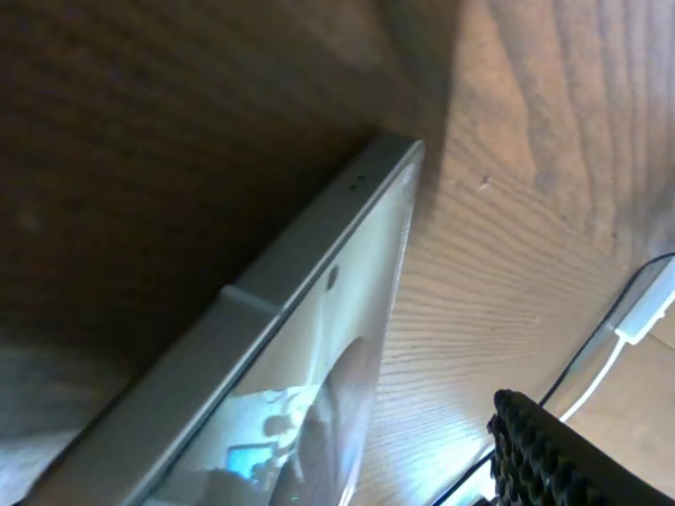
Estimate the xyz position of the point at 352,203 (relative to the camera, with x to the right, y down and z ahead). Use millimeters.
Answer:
(3, -9, 78)

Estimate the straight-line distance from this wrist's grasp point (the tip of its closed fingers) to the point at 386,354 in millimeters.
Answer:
54

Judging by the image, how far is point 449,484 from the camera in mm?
377

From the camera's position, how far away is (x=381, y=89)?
3.23 inches

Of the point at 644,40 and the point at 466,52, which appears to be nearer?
the point at 466,52

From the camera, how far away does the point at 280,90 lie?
0.227 ft

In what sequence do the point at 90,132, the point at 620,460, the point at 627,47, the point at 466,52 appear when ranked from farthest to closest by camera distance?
the point at 620,460, the point at 627,47, the point at 466,52, the point at 90,132

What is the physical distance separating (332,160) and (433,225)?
4.6 centimetres

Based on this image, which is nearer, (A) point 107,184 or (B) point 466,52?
(A) point 107,184

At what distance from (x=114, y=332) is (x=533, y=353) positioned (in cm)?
28.5

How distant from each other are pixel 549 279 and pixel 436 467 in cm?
15.8

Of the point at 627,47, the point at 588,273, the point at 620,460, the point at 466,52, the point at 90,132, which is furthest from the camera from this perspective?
the point at 620,460

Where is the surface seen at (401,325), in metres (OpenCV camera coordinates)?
(0.020, 0.023, 0.142)

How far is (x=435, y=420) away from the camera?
232 mm

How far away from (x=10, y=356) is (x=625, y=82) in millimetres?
180

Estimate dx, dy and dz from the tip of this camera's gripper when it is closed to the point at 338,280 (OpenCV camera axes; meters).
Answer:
(-0.003, -0.029, -0.017)

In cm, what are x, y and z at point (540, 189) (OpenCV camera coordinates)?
(7.0, -2.2, 15.3)

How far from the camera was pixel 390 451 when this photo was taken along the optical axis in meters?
0.212

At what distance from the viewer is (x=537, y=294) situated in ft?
0.736

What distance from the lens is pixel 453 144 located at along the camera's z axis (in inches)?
4.14

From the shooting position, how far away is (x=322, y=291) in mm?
74

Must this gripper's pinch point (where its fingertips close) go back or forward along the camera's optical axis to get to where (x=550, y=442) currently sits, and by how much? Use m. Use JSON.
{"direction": "back", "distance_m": 0.025}

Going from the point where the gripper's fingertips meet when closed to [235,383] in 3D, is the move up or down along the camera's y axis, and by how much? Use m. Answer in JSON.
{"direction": "up", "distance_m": 0.017}

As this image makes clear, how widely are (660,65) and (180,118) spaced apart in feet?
0.584

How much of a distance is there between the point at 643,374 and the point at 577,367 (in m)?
0.532

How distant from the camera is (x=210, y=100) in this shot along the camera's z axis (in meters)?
0.063

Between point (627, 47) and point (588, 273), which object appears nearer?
point (627, 47)
